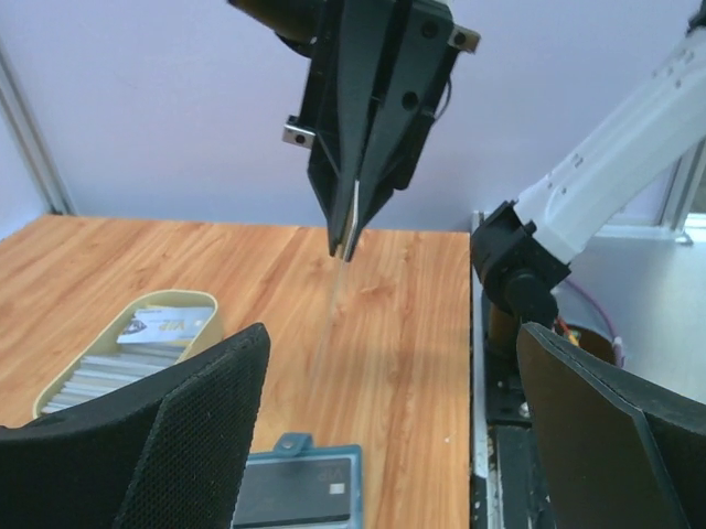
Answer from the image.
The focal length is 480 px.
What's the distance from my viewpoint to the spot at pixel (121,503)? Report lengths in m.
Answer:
0.073 m.
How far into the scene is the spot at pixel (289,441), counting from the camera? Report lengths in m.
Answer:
0.401 m.
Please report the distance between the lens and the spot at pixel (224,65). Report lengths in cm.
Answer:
69.3 cm.
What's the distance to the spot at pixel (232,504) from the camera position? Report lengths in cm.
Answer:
12.1 cm.
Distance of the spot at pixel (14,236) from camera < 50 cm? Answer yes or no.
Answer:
No.
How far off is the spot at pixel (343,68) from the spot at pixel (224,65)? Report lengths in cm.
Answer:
53.7 cm.
